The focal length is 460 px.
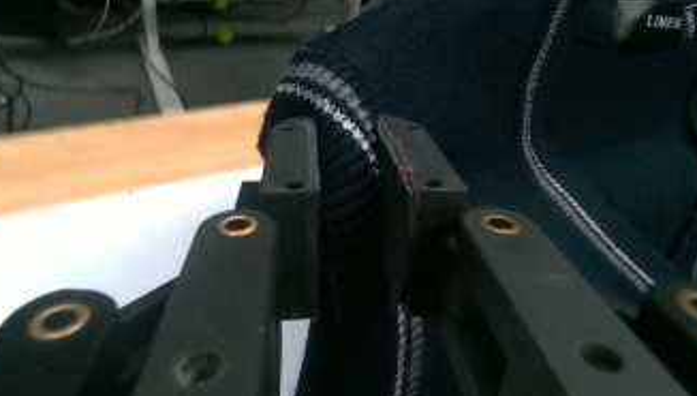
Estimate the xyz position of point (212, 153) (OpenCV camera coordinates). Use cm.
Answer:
(-10.8, -3.6, 36.1)

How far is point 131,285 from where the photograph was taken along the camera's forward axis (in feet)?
0.820

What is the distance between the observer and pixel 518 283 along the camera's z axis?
6.6 centimetres

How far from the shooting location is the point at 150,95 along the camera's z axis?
136.7 cm

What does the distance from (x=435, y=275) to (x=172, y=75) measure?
5.008 feet

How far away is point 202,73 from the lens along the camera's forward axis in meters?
1.485

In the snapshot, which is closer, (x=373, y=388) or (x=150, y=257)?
(x=373, y=388)

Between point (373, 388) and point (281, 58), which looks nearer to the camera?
point (373, 388)

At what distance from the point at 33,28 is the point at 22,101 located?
0.232 meters

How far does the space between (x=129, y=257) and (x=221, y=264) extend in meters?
0.223

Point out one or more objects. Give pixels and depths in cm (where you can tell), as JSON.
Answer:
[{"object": "neck label", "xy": [661, 20]}, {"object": "bare wooden strip", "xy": [26, 159], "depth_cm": 31.7}]

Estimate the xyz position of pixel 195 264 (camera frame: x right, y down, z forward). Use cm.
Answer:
(-2.3, 1.0, 6.8)

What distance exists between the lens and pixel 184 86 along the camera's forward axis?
1.417 metres

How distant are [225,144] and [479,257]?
1.068 feet

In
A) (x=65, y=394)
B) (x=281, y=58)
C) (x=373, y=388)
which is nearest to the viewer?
(x=65, y=394)

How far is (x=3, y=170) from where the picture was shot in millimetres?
306

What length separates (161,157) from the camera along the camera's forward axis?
34.7 cm

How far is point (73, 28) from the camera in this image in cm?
143.1
